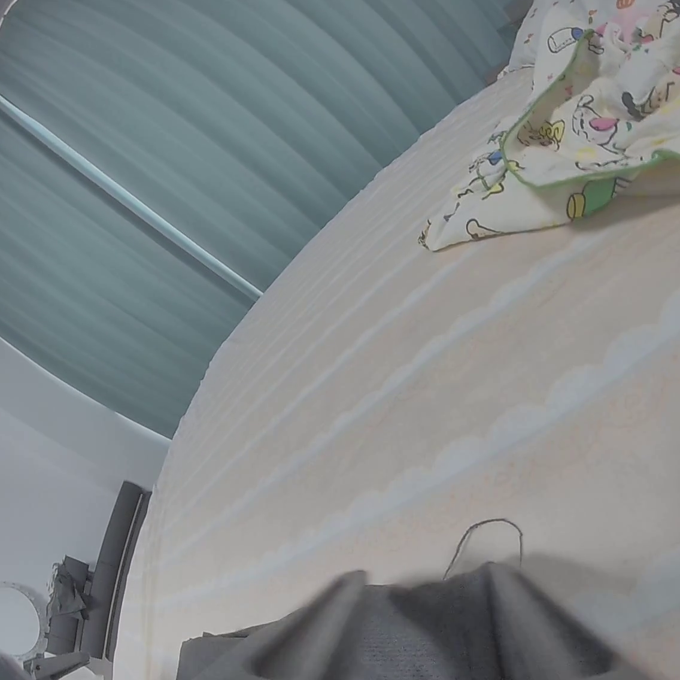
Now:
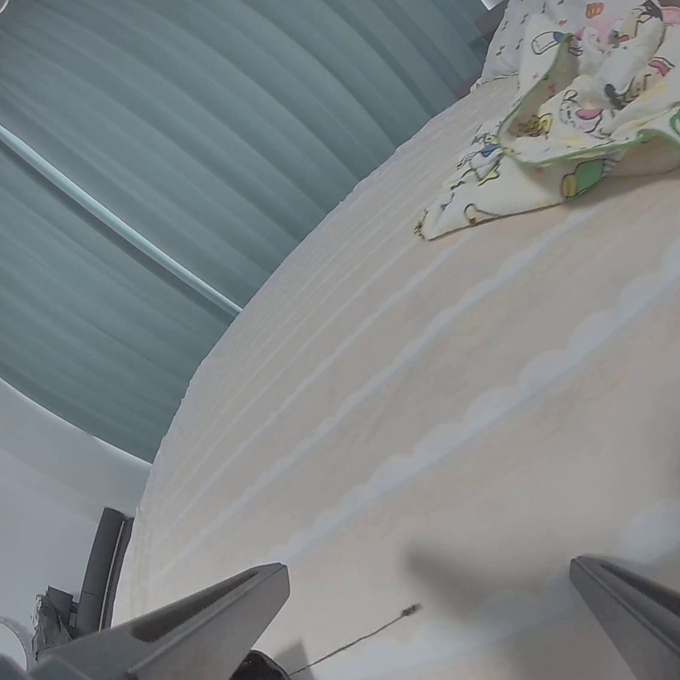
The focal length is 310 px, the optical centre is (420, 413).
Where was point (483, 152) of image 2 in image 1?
[490, 159]
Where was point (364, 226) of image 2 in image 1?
[378, 223]
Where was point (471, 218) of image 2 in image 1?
[474, 233]
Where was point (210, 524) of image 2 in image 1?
[215, 517]
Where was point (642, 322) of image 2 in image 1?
[626, 386]
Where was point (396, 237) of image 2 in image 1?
[404, 241]
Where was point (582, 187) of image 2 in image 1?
[589, 208]
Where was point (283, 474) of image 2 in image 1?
[279, 483]
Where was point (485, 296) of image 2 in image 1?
[475, 327]
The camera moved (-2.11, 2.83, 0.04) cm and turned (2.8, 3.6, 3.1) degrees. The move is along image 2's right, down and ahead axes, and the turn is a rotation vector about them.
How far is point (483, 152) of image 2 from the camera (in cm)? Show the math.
Match in image 1: (490, 159)
Lens distortion: too large to triangulate
Depth by eye ≈ 21.8 cm
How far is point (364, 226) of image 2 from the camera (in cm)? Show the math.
Match in image 1: (378, 223)
Lens distortion: too large to triangulate
Depth by eye ≈ 47.1 cm
